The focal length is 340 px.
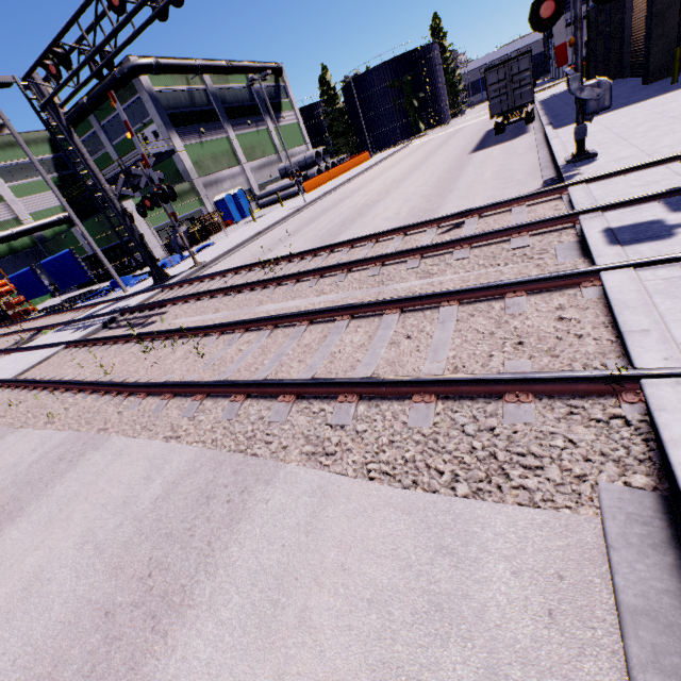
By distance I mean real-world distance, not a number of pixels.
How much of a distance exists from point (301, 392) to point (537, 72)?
79.2 m

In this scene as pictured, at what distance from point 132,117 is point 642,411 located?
42.5 m

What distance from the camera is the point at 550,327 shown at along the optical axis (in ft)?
13.1

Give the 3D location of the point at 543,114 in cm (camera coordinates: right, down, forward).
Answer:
(1240, -1383, 2083)

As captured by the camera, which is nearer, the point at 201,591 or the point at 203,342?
the point at 201,591

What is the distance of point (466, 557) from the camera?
2.41 m

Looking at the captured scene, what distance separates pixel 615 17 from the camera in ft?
71.8

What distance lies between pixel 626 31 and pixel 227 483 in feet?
106

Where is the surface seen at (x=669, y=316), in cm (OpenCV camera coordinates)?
(319, -23, 330)

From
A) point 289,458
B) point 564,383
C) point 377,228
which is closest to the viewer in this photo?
point 564,383

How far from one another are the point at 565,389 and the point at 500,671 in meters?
2.15

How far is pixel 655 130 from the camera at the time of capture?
9.06 m

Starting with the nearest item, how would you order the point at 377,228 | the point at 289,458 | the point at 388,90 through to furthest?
the point at 289,458 < the point at 377,228 < the point at 388,90

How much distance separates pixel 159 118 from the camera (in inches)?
1204

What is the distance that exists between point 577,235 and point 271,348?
5687 millimetres

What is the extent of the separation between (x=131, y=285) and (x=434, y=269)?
20049 mm

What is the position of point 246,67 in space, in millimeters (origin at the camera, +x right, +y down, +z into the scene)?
(-10570, -30635, 38219)

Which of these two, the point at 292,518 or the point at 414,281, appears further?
the point at 414,281

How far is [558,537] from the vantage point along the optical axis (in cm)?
232

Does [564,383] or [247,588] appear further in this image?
[564,383]

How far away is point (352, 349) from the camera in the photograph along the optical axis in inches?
205

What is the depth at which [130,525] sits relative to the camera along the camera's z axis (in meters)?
3.84

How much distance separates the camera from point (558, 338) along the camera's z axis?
376 centimetres
